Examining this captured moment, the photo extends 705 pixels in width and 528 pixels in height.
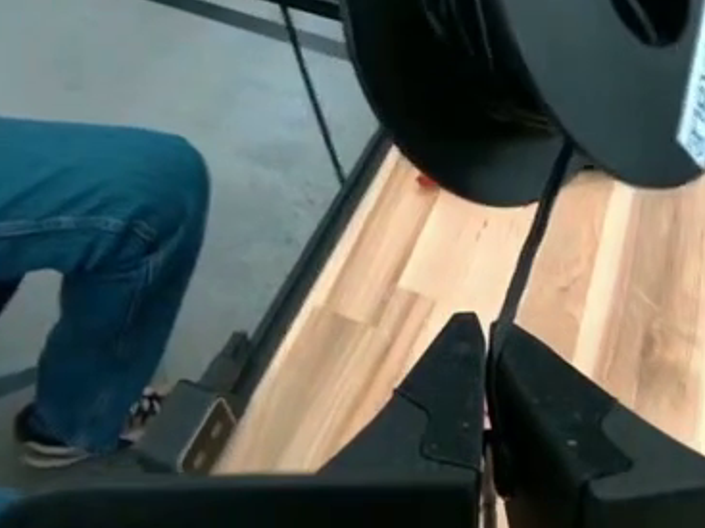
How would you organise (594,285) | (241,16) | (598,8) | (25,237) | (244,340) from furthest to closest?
1. (241,16)
2. (25,237)
3. (594,285)
4. (244,340)
5. (598,8)

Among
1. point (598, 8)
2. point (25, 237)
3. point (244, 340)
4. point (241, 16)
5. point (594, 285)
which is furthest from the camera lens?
point (241, 16)

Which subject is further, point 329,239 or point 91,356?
point 91,356

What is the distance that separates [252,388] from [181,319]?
924mm

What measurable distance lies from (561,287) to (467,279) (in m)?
0.069

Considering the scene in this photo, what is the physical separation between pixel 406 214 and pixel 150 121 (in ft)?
4.219

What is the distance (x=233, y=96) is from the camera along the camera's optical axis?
1652 millimetres

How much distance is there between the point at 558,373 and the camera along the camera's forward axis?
0.080 m

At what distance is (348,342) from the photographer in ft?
1.370

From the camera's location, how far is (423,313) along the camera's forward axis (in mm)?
429

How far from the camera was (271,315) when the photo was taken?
430mm

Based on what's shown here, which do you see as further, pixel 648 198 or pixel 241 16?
pixel 241 16

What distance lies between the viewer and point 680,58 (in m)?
0.093

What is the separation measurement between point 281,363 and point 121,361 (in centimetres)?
51.7

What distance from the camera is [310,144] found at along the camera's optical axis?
155.2 centimetres

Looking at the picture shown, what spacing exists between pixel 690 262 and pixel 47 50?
178.8cm

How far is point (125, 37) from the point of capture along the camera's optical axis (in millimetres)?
1784

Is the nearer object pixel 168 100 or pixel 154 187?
pixel 154 187

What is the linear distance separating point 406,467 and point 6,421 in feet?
4.173

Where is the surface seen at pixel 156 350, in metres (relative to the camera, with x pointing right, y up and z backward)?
(-0.259, -0.115, -0.877)

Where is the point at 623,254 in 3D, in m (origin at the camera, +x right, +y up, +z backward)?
(0.207, 0.007, -0.455)

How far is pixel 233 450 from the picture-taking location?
0.380m

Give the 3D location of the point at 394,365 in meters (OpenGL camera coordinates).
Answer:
(0.029, -0.066, -0.408)
